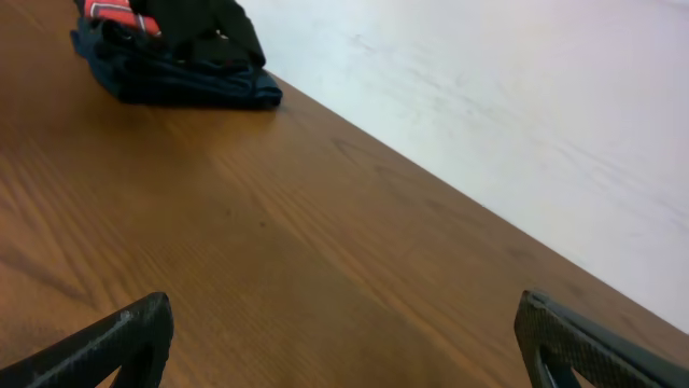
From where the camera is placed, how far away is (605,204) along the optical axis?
507mm

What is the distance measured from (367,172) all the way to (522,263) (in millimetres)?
261

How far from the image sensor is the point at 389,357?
29.4 cm

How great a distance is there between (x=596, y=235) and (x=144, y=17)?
72.1 centimetres

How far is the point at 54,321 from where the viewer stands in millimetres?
225

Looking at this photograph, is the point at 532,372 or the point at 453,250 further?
the point at 453,250

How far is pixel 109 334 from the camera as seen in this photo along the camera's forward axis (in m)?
0.071

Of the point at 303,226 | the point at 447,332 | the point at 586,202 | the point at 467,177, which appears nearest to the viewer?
the point at 447,332

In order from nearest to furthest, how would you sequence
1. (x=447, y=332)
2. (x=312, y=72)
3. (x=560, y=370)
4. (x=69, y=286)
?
1. (x=560, y=370)
2. (x=69, y=286)
3. (x=447, y=332)
4. (x=312, y=72)

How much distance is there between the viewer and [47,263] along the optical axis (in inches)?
9.97

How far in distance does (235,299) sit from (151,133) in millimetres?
260

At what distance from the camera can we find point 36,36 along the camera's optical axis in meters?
0.520

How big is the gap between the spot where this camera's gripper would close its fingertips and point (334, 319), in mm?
224

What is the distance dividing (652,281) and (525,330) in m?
0.586

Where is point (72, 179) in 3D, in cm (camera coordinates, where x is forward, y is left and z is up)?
(32.5, 25.2, 1.2)

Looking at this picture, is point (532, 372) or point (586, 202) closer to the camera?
point (532, 372)

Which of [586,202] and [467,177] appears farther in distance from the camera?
[467,177]

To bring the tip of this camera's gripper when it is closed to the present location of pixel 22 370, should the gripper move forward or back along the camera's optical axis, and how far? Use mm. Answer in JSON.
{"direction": "back", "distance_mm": 38}

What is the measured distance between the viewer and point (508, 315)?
39.4 cm

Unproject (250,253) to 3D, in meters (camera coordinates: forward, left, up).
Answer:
(0.331, 0.086, -0.058)

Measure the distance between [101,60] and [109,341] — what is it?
50.7 cm

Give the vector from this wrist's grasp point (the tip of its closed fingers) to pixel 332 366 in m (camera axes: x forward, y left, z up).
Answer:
(0.174, 0.007, -0.100)

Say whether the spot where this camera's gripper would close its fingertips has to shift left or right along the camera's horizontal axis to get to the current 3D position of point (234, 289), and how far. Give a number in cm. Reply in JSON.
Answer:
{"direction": "left", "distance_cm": 9.0}

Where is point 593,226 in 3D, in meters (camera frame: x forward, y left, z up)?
(0.523, -0.382, -0.052)

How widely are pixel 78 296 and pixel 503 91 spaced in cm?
57.2

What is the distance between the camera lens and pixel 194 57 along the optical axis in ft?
1.581

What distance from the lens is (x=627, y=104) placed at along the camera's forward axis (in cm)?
46.2
